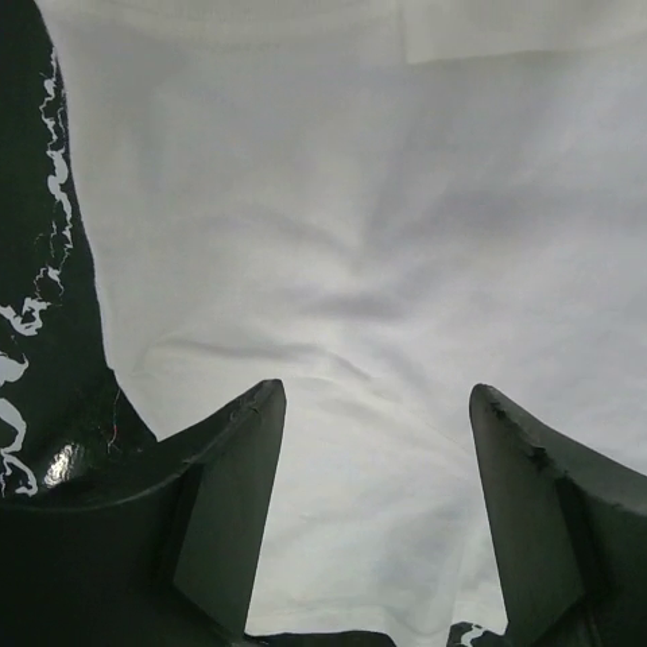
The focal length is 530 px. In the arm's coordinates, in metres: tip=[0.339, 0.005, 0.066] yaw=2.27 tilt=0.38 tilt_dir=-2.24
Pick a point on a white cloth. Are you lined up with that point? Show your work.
White cloth: pixel (379, 232)
Going straight down, the gripper lands at: (391, 306)
Offset right in the picture ≈ -0.005 m
Offset up in the picture ≈ 0.029 m
Picture right, in the arm's axes = (cos(yaw), sin(yaw)) = (cos(2.27), sin(2.27)) = (-0.644, 0.765)
Picture up, in the arm's axes = (-sin(yaw), cos(yaw)) = (-0.765, -0.644)
Move = offset right * picture right + offset up * picture up = -0.005 * (-0.644, 0.765) + 0.029 * (-0.765, -0.644) = (-0.019, -0.023) m
Goal = tip + move = (0.339, 0.005) + (-0.019, -0.023) = (0.320, -0.018) m
Distance to move = sqrt((-0.019)^2 + (-0.023)^2) = 0.030 m
Lined up (within 0.02 m)? 0.030 >= 0.02, so no
